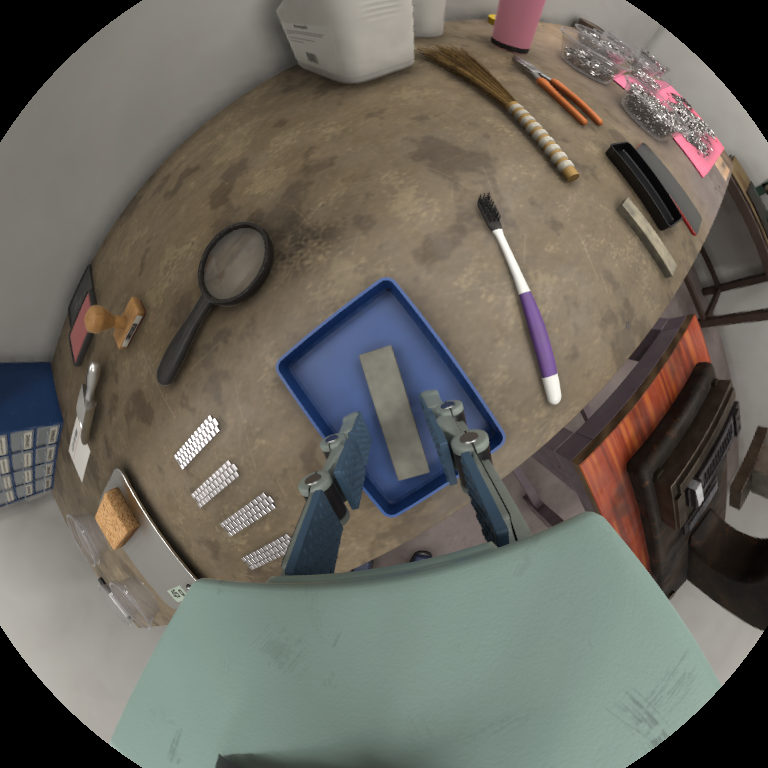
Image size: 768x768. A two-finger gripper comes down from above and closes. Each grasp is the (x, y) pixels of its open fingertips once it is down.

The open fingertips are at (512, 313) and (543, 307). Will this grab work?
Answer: Yes

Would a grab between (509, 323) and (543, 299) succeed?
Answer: Yes

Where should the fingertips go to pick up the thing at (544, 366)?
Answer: [[505, 299], [538, 290]]

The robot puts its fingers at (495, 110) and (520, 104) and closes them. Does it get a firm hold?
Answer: Yes

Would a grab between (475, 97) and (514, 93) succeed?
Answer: Yes

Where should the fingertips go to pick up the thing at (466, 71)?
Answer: [[486, 108], [526, 104]]

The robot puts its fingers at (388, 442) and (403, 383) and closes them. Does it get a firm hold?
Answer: No

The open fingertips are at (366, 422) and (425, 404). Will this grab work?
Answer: Yes

